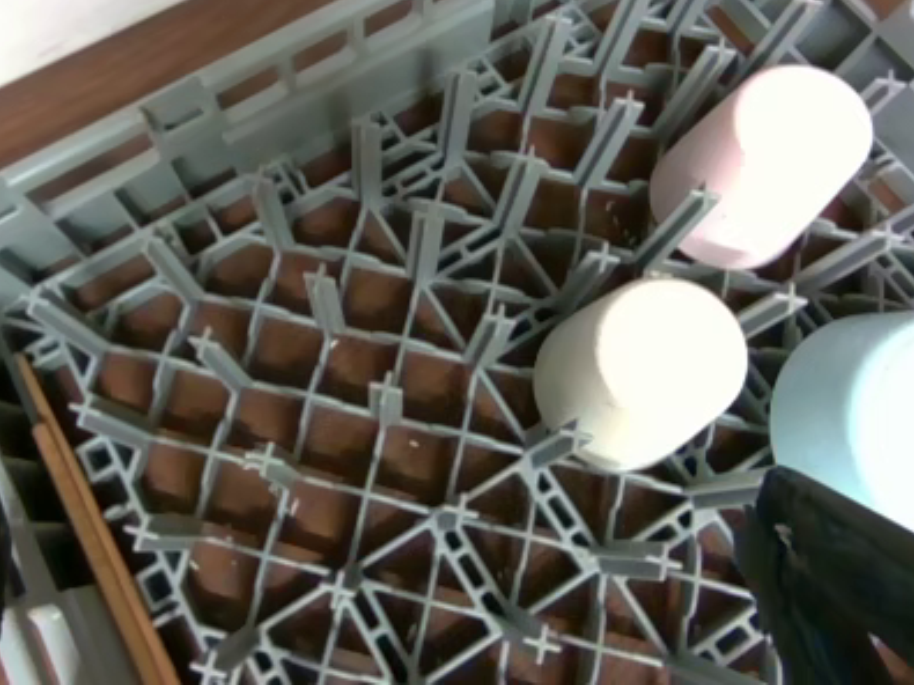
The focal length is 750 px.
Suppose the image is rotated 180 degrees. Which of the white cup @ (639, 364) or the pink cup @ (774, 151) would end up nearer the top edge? the white cup
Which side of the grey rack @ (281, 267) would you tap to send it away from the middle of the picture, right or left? right
